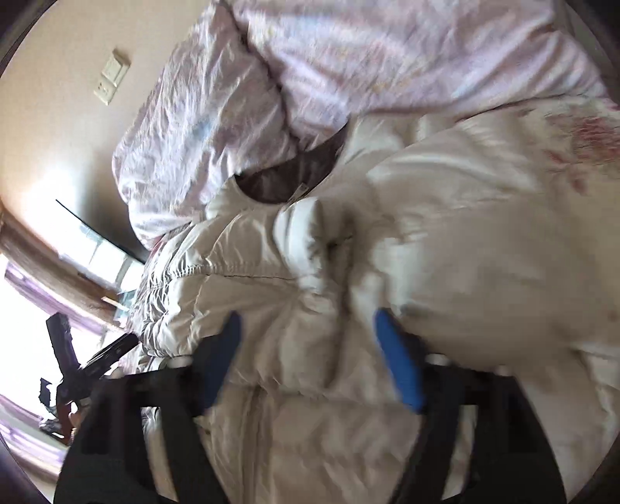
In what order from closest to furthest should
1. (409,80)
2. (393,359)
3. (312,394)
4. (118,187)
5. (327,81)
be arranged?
(393,359) → (312,394) → (409,80) → (327,81) → (118,187)

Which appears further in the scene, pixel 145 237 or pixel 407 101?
pixel 145 237

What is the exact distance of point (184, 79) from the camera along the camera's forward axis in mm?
309

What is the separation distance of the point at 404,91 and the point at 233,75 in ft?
0.870

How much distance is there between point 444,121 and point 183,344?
0.344 metres

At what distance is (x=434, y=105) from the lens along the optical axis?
23.9 centimetres

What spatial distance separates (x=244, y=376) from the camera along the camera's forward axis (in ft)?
0.519

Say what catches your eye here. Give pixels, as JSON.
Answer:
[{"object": "wall switch plate", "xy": [112, 78]}]

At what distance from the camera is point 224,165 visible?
384mm

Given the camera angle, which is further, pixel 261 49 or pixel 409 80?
pixel 261 49

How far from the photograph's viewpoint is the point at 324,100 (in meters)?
0.295

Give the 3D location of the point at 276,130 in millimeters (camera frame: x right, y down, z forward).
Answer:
(-52, -194, 346)

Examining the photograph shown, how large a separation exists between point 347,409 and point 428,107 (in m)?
0.340

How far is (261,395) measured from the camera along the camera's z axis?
162 mm

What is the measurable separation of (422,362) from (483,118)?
0.255 metres

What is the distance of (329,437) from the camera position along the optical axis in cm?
11.8

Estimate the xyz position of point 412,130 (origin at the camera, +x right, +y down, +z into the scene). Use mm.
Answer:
(113, -133, 220)

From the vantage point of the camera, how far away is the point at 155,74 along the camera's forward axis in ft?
1.237
